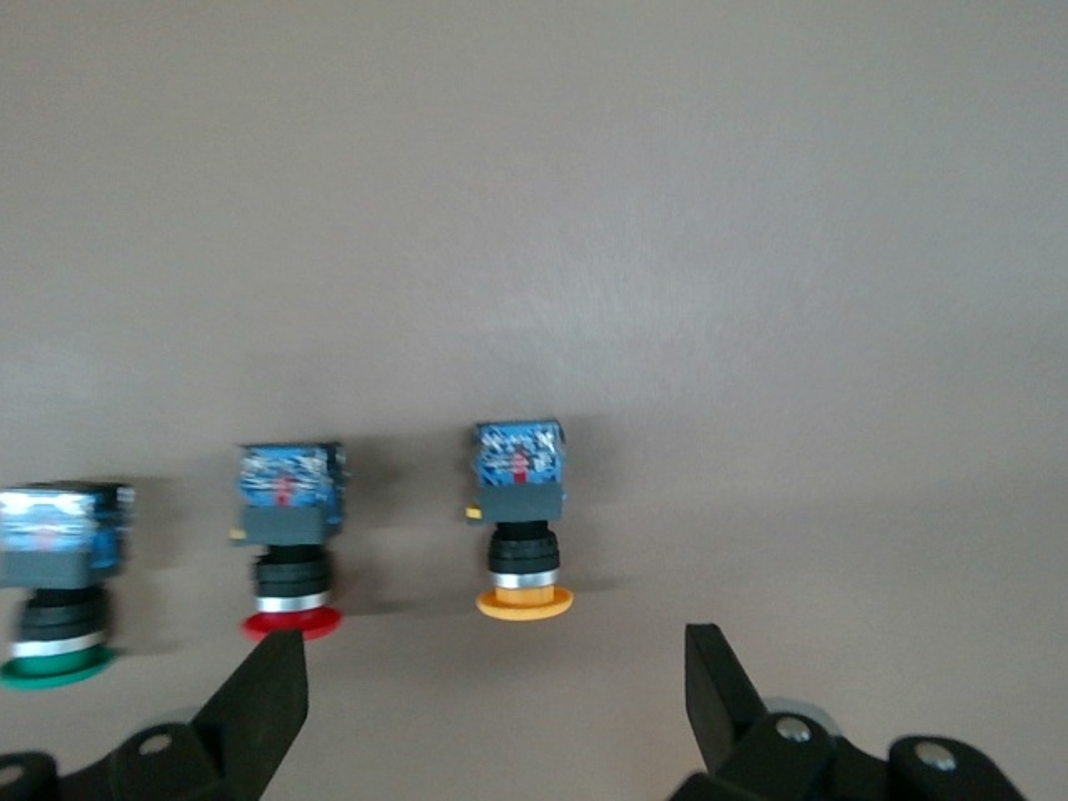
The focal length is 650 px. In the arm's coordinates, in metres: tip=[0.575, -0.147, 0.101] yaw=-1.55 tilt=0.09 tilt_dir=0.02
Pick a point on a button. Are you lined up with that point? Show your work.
Button: pixel (521, 519)
Where the gripper would land: (509, 542)
Error right in the picture ≈ 0.005 m
Error up in the picture ≈ 0.010 m
Picture right, in the arm's axes = (cos(yaw), sin(yaw)) = (cos(-1.55), sin(-1.55)) = (0.021, -1.000)
Picture up, in the arm's axes = (-sin(yaw), cos(yaw)) = (1.000, 0.021)
Move = error right * picture right + error up * picture up = 0.005 * (0.021, -1.000) + 0.010 * (1.000, 0.021) = (0.010, -0.005) m
Goal = tip + move = (0.575, -0.147) + (0.010, -0.005) = (0.585, -0.152) m
Length of the move = sqrt(0.010^2 + (-0.005)^2) = 0.011 m
Lined up (within 0.02 m)? 0.011 < 0.02, so yes
